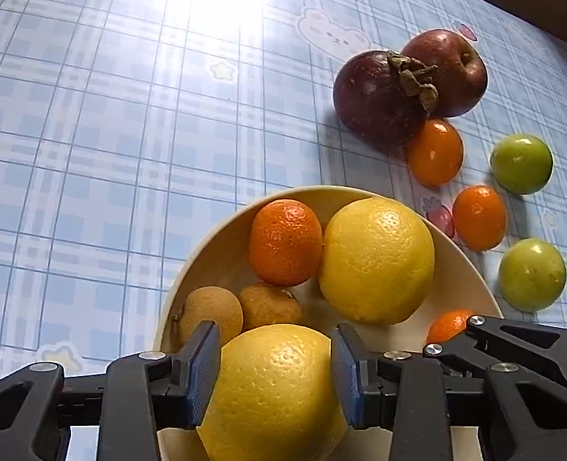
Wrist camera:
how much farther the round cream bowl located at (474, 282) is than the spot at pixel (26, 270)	3.1 in
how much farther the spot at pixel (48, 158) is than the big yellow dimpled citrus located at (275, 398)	2.6 in
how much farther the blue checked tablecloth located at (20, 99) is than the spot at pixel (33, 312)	1.3 in
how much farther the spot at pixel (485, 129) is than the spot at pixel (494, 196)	3.3 in
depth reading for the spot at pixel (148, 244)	8.5 in
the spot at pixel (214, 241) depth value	8.3 in
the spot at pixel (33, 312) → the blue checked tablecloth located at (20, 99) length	4.2 in
